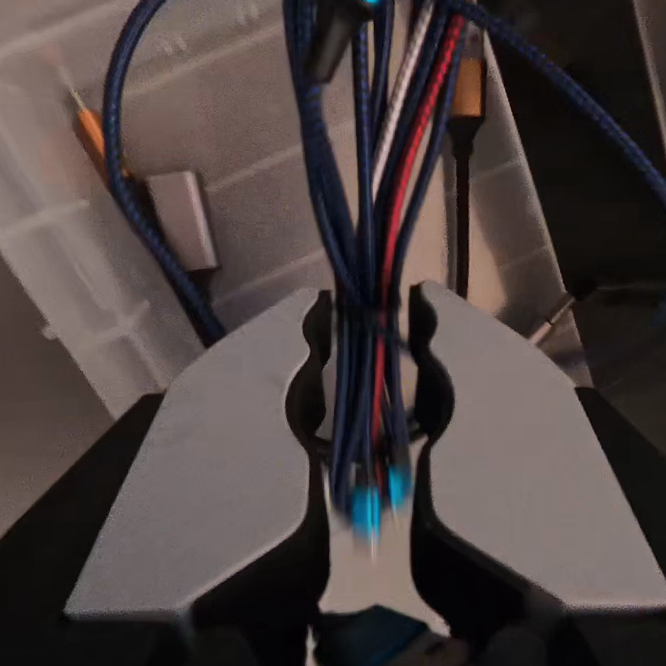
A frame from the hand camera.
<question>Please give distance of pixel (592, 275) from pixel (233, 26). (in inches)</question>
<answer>about 5.5 inches</answer>
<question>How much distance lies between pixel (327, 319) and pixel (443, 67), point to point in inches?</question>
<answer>about 2.3 inches</answer>
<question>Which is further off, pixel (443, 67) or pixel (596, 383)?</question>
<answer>pixel (596, 383)</answer>
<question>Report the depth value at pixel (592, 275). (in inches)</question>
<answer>about 7.5 inches</answer>
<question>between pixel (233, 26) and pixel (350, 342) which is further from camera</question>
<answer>pixel (233, 26)</answer>
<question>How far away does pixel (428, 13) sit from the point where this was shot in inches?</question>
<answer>about 4.3 inches</answer>
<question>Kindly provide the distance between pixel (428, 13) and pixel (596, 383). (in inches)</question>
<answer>about 6.4 inches</answer>
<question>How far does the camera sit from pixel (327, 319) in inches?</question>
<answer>about 5.0 inches</answer>
